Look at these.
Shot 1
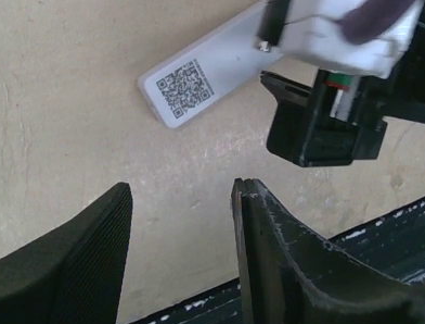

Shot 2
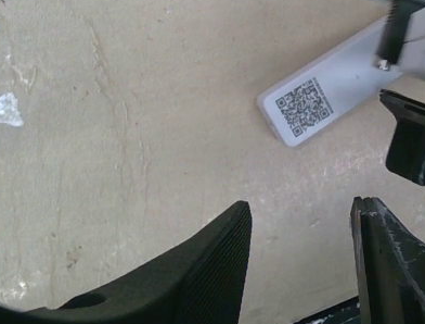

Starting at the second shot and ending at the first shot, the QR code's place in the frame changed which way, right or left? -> Left.
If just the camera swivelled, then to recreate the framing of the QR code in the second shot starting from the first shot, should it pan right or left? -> Left.
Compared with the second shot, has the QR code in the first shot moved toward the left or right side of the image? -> Left.
